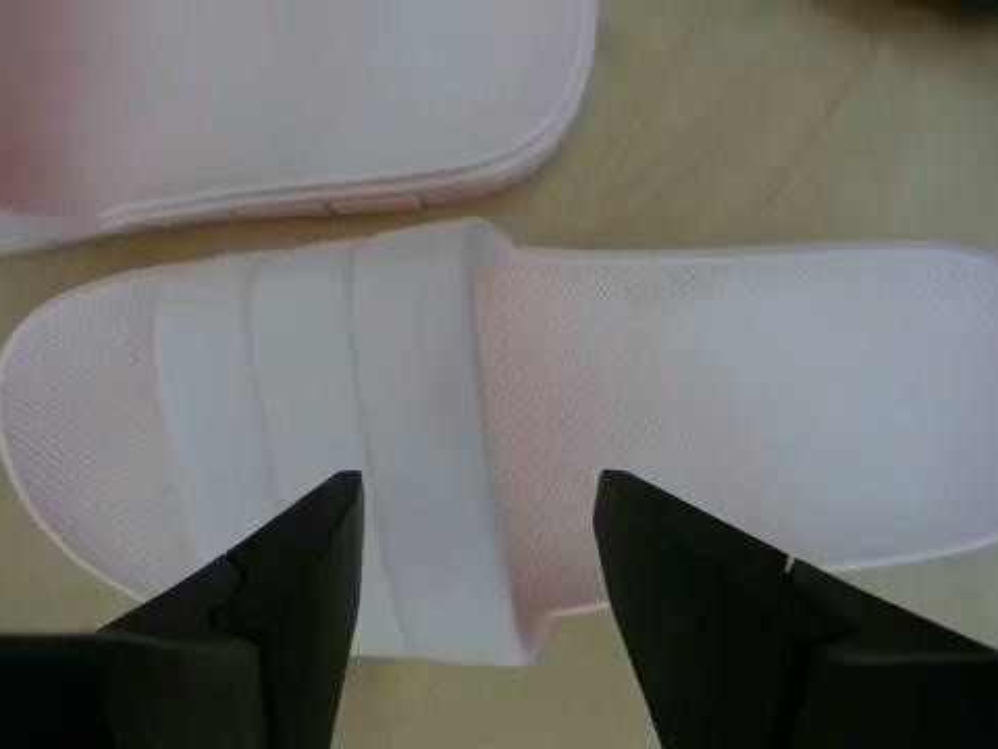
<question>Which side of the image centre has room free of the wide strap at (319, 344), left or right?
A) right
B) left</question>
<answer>A) right</answer>
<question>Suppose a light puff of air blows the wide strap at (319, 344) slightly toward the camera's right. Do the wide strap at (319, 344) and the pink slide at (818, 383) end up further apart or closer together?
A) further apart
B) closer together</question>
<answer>B) closer together</answer>
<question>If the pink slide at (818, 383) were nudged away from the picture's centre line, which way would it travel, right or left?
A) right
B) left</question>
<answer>A) right</answer>
